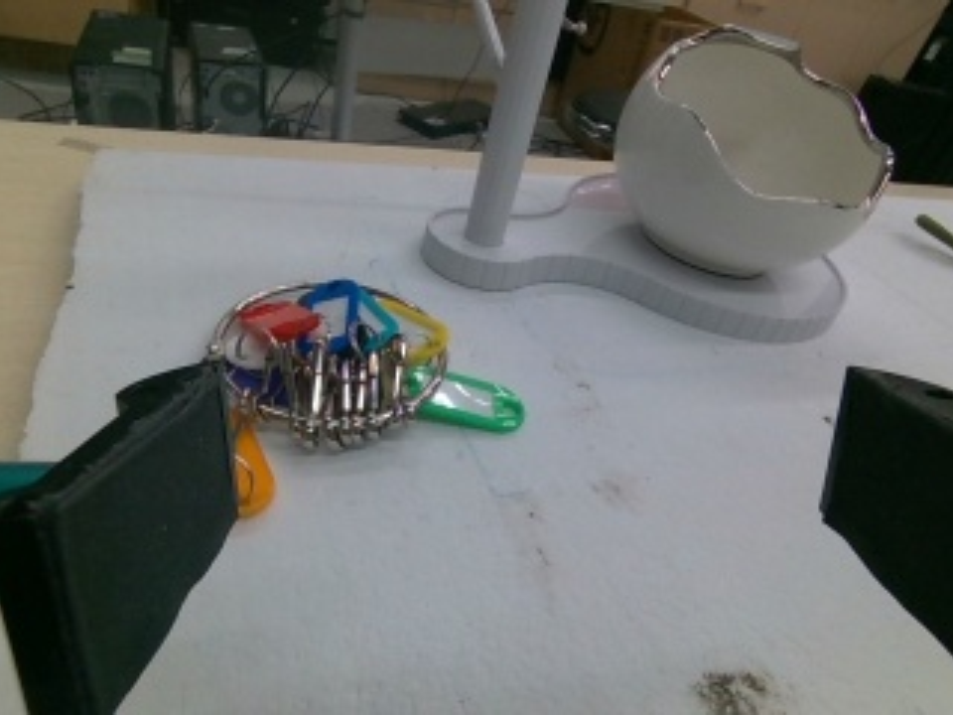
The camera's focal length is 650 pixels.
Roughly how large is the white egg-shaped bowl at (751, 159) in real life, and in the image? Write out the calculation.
Real size ≈ 12.7 cm
Opposite edges: (651, 66), (832, 247)
Size in pixels = √((832 − 651)² + (247 − 66)²) = 256 px
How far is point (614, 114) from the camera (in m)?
1.33
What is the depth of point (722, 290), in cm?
33.6
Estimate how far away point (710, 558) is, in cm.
21.4
